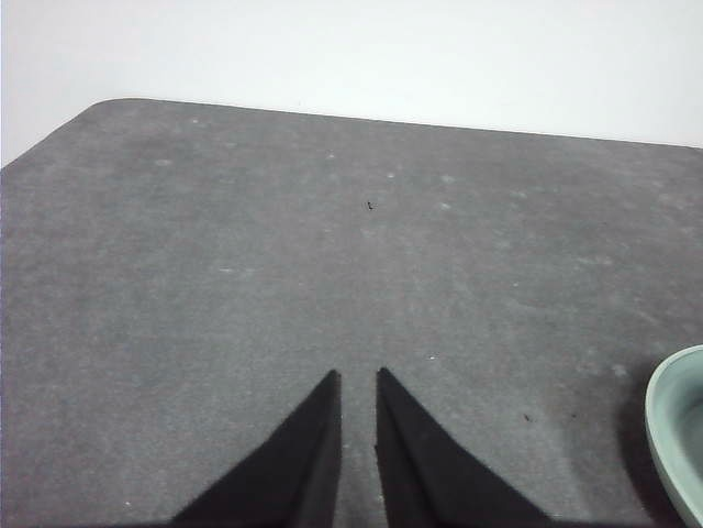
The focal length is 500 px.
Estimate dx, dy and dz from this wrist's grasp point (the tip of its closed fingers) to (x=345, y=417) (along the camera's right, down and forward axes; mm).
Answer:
(-9, 51, 140)

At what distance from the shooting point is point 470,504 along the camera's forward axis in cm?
6.9

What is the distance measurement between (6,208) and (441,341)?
1.189 feet

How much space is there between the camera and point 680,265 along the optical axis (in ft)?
1.454

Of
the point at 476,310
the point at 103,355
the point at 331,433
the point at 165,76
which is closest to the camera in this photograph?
the point at 331,433

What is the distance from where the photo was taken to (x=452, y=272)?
39.5cm

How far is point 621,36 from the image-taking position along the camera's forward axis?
2.185ft

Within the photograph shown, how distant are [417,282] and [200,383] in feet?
0.575

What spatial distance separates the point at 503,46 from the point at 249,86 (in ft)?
1.126

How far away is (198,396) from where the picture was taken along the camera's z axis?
0.266 metres

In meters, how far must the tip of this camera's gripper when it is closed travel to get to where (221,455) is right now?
0.146

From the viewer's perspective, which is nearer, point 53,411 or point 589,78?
point 53,411

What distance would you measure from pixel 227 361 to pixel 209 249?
126 millimetres

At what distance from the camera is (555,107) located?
717 mm

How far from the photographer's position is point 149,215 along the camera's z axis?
1.380 feet

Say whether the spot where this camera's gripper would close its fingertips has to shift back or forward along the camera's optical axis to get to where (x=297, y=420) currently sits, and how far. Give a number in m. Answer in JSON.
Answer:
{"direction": "back", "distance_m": 0.028}

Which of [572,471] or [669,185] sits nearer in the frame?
[572,471]

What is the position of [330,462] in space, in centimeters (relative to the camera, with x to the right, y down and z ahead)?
(-0.6, 3.9, 9.9)

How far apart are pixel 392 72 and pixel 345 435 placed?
0.549m

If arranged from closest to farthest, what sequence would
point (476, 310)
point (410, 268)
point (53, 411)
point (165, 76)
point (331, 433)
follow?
point (331, 433) < point (53, 411) < point (476, 310) < point (410, 268) < point (165, 76)

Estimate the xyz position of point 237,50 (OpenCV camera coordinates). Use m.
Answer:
(-0.158, -0.279, 0.651)

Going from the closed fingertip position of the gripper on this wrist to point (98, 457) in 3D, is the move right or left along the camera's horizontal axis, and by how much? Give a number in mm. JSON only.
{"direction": "left", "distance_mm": 121}

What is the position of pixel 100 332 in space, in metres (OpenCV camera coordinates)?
(-0.154, 0.041, 0.299)

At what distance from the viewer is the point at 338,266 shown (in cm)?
38.4

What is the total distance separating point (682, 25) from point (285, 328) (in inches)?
27.09

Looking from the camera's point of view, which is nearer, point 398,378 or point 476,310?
point 398,378

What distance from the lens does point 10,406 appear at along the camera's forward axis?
249 mm
